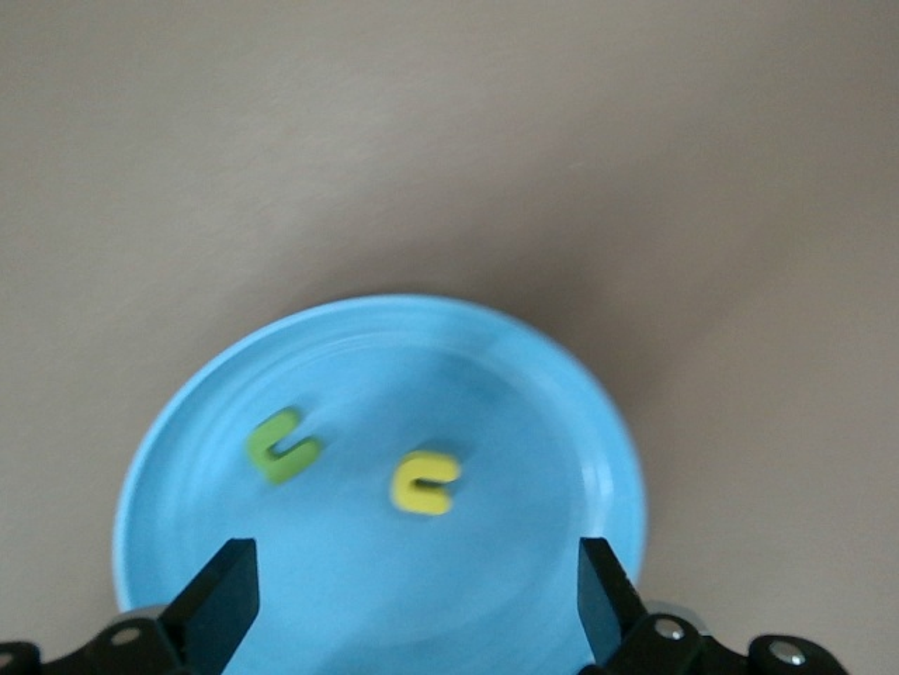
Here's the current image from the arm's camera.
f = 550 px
the blue plate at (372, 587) offset above or below gripper aim (wrist camera) ... Down by 1.7 in
gripper lateral delta to the blue plate ... Left by 0.9 in
the blue plate forward offset from the gripper tips along the tool axis ... 2.2 in
